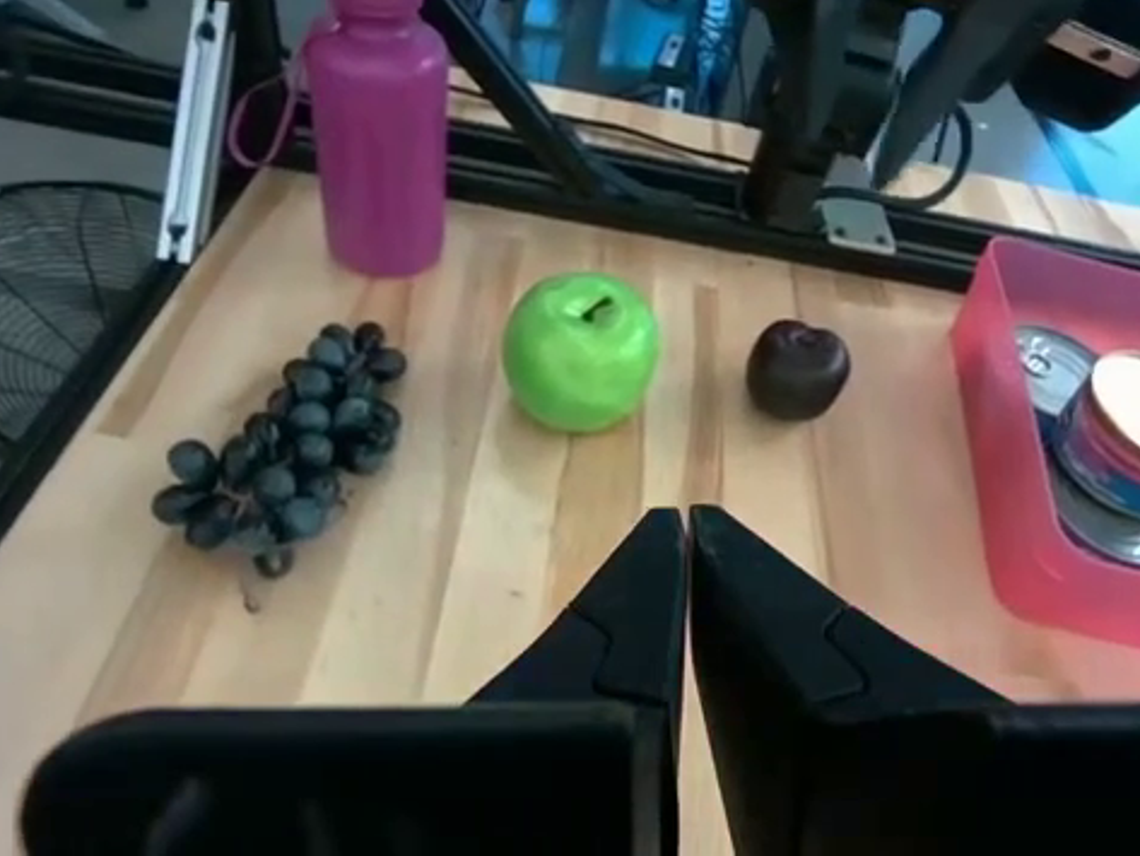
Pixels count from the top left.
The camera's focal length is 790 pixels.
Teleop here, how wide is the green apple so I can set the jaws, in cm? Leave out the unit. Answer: 7.8
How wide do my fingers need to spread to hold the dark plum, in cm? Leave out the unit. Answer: 5.5
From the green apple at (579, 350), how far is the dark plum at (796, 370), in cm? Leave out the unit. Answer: 12.6
